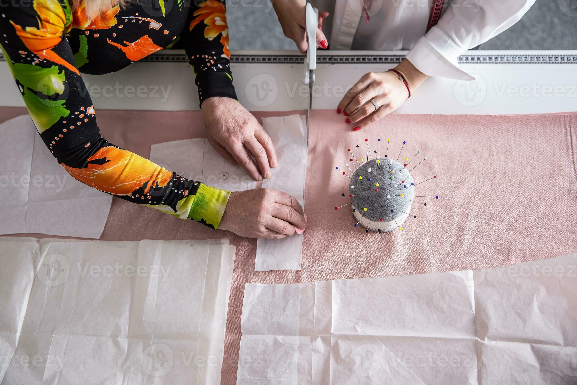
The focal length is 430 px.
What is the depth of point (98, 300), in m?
0.743
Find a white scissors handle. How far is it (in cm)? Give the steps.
Pixel: (311, 41)
Edges: (307, 85), (310, 3)
Span in the image = sqrt((310 - 307)^2 + (85 - 3)^2) = 82 px
True span ≈ 12.6 cm
Distance from the camera = focal length * true span / span in the image = 430 * 12.6 / 82 = 66.1 cm
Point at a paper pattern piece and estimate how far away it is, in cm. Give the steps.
Pixel: (287, 183)
Edges: (278, 269), (290, 115)
Span in the image = sqrt((290 - 278)^2 + (269 - 115)^2) = 154 px
True span ≈ 29.3 cm
Distance from the camera = focal length * true span / span in the image = 430 * 29.3 / 154 = 81.8 cm
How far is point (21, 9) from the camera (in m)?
0.585
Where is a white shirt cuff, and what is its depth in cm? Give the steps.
Pixel: (437, 56)
Edges: (416, 42), (474, 79)
Span in the image = sqrt((474 - 416)^2 + (79 - 42)^2) = 69 px
True span ≈ 12.8 cm
Distance from the camera = focal length * true span / span in the image = 430 * 12.8 / 69 = 79.8 cm
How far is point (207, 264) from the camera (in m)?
0.752
